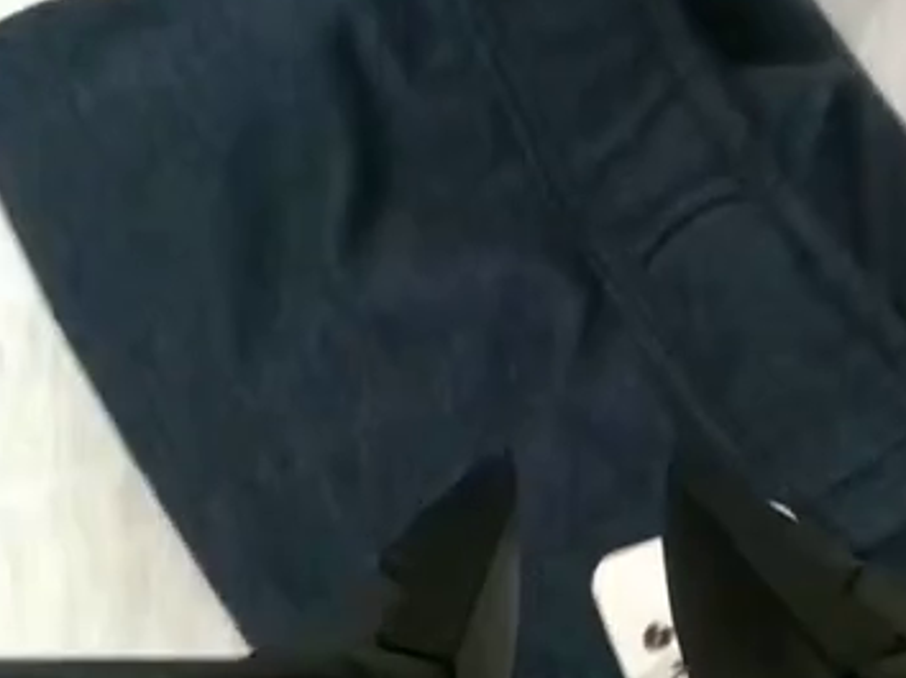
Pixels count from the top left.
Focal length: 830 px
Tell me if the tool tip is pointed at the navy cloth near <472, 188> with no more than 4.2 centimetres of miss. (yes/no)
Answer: yes
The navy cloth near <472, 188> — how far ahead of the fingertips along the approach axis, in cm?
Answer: 10.2
